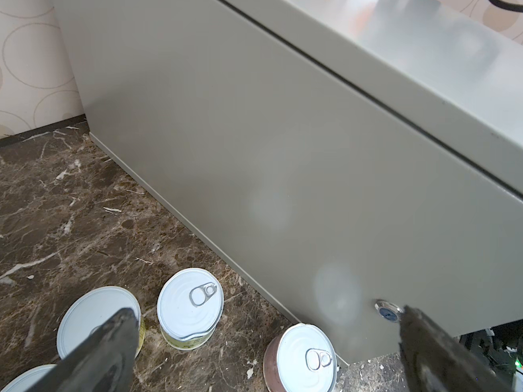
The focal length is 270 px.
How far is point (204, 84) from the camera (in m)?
0.236
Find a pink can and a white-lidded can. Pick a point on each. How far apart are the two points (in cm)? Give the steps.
Pink can: at (300, 358), depth ≈ 31.2 cm
White-lidded can: at (191, 300), depth ≈ 31.4 cm
Difference across the image ≈ 14.2 cm
Depth difference = 31.4 − 31.2 = 0.2 cm
Straight-line distance = √(difference across the image² + depth difference²) = √(14.2² + 0.2²) = 14.2 cm
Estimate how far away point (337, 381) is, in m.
0.360
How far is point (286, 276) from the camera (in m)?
0.330
